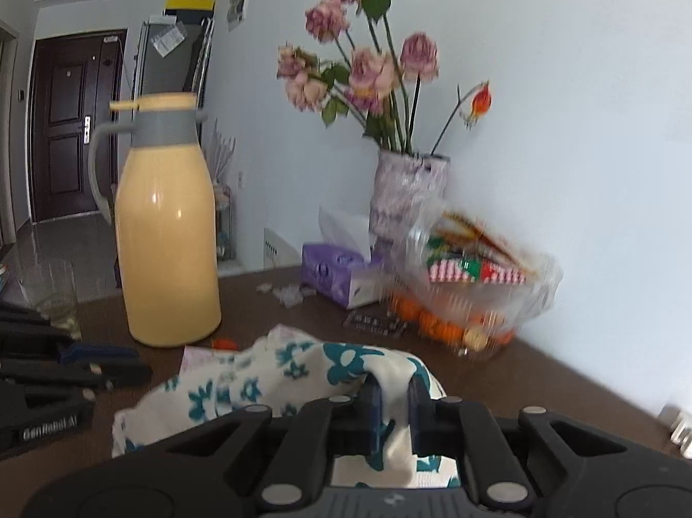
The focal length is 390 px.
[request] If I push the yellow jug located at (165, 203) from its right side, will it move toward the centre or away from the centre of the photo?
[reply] away from the centre
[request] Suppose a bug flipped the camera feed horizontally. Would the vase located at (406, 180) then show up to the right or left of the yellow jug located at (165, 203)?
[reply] left
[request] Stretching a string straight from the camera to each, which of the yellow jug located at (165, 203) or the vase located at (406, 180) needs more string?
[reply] the vase
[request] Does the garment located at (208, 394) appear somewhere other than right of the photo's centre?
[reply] yes
